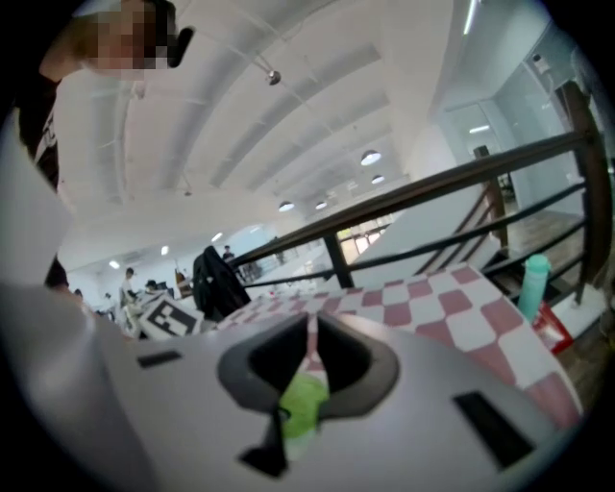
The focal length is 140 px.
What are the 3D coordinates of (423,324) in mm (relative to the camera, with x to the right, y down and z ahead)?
(237, 173, 235)

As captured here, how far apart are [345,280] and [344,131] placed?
5076mm

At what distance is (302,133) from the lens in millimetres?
3687

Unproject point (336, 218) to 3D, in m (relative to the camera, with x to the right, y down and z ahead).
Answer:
(0.107, -0.098, 0.585)

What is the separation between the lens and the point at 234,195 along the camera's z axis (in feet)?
16.768

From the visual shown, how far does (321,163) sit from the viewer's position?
5.621 meters

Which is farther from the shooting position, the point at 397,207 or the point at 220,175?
the point at 220,175

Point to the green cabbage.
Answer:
[302,405]

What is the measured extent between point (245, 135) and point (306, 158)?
2400 mm

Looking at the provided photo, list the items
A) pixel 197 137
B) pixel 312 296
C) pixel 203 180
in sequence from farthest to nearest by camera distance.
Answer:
pixel 203 180 → pixel 197 137 → pixel 312 296

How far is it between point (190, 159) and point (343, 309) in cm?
437.6

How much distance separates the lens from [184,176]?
2.978 metres

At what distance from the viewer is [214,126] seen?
7.396 feet

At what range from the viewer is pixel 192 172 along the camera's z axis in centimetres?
321.9

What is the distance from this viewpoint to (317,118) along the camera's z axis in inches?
127.68

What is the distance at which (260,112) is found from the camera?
2.511 meters

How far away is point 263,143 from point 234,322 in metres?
4.450

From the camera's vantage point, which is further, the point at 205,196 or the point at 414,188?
the point at 205,196
